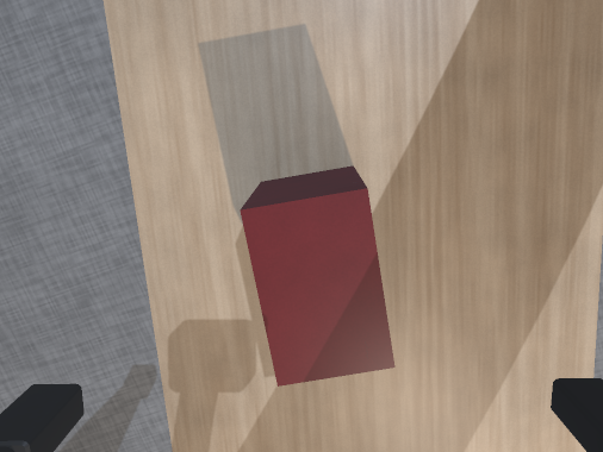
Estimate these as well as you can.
Q: the depth at the block near (x=318, y=276)?
A: 179 millimeters B: 279 millimeters C: 115 millimeters D: 434 millimeters
A: A
Q: the depth at the spot at (x=534, y=343)?
A: 255 millimeters B: 421 millimeters C: 1145 millimeters D: 694 millimeters
A: A
Q: the depth at the spot at (x=453, y=93)?
A: 229 millimeters B: 343 millimeters
A: A
Q: the depth at the spot at (x=594, y=239)?
A: 492 millimeters B: 242 millimeters
A: B
Q: the depth at the spot at (x=244, y=182)?
A: 33 millimeters B: 63 millimeters C: 124 millimeters D: 241 millimeters
A: D
Q: the depth at the spot at (x=112, y=311)?
A: 258 millimeters B: 136 millimeters
A: A
Q: The block near (x=318, y=276) is how far from the spot at (x=534, y=343)?
A: 142 millimeters B: 72 millimeters
A: A
Q: distance from camera to the spot at (x=527, y=391)?
A: 262 millimeters B: 174 millimeters
A: A
